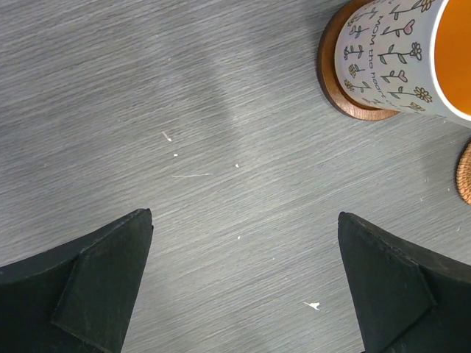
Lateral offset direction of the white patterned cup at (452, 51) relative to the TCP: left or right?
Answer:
Right.
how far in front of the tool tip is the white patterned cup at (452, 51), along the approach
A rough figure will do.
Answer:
14 centimetres.
